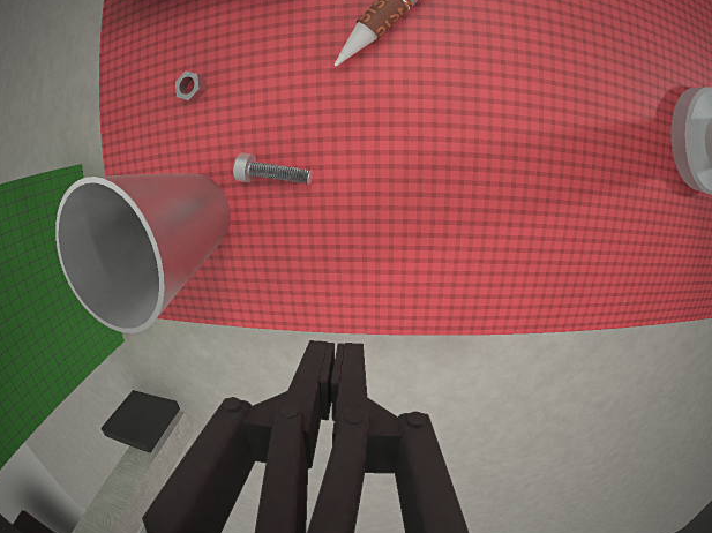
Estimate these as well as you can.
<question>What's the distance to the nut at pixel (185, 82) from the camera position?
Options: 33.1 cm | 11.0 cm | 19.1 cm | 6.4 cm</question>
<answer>19.1 cm</answer>
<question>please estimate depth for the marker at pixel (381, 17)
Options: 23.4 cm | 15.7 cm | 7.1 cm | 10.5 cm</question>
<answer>15.7 cm</answer>
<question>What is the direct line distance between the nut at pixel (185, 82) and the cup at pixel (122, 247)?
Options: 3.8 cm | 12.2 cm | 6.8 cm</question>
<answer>12.2 cm</answer>
